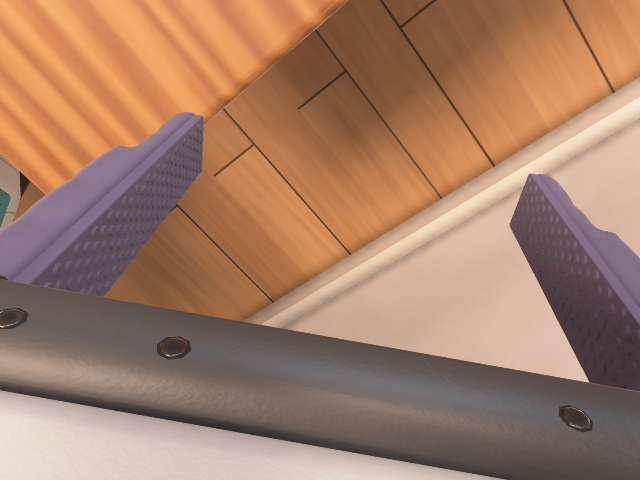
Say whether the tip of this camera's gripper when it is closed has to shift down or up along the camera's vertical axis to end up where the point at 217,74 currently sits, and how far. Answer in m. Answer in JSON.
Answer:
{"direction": "up", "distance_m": 0.102}

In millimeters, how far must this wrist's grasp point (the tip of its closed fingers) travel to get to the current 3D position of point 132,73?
281

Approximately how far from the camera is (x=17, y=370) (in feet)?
0.215

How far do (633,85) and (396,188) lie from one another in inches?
21.02

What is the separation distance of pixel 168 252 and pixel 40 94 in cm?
102.0

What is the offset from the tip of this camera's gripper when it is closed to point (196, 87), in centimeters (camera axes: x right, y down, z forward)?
(-11.5, -9.4, 20.1)

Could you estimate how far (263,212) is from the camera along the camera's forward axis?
1.317 m

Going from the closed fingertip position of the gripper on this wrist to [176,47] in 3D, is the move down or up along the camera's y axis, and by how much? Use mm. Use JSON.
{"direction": "up", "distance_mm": 121}

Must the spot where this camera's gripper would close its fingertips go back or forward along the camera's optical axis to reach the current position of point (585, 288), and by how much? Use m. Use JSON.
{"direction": "back", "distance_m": 0.064}

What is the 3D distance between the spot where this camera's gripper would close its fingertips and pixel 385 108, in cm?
98.8

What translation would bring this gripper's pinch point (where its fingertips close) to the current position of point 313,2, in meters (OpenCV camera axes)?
(-0.021, -0.143, 0.160)

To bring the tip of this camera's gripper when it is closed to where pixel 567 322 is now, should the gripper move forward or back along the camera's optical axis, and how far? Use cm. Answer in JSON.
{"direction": "back", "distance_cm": 5.7}

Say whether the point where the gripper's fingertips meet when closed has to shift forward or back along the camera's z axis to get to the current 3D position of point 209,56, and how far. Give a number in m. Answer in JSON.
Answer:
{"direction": "forward", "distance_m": 0.187}

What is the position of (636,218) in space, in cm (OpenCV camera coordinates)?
(51.0, -3.5, 82.1)

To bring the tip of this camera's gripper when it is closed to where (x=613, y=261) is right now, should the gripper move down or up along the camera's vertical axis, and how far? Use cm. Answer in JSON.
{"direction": "down", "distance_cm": 3.4}

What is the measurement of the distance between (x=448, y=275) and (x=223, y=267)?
25.50 inches

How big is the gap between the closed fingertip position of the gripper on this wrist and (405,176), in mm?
1043

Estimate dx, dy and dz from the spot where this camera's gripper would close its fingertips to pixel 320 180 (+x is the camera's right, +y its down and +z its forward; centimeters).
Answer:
(-1.5, -11.9, 104.8)

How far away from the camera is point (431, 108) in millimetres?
1136

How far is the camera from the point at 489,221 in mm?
1103
